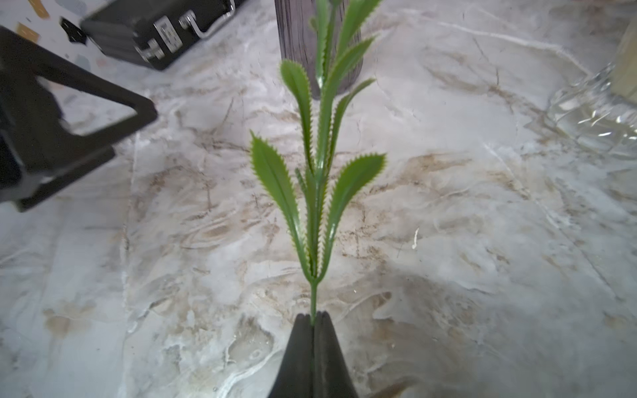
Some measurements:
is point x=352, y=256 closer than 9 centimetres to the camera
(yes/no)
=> No.
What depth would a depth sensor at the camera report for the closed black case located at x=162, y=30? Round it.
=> Roughly 37 centimetres from the viewpoint.
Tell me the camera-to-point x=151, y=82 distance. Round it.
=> About 39 centimetres from the camera.
